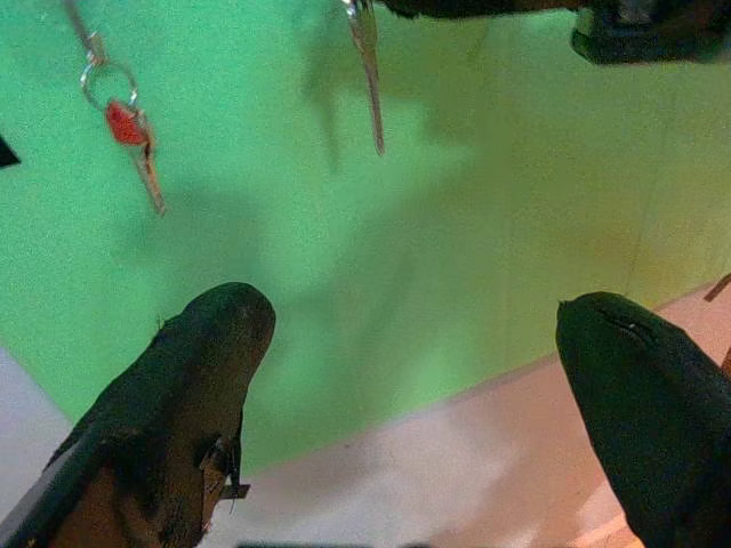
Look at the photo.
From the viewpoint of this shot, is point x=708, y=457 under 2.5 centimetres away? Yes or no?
no
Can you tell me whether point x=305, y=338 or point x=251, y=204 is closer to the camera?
point x=251, y=204
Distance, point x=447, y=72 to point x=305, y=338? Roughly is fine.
17 centimetres
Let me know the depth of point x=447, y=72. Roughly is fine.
23 centimetres
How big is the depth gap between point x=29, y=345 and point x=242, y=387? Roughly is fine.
15 centimetres
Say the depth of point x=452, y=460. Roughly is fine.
46 centimetres
